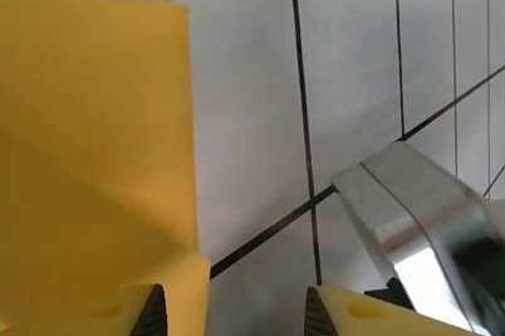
In the plane at right angles to the fingers, the tool must move to align with the paper located at 16,124 by forty-four millimetres to the left and twenty-eight millimetres up.
Looking down the gripper's axis, the fingertips are behind the paper located at 16,124 by twenty-one millimetres.
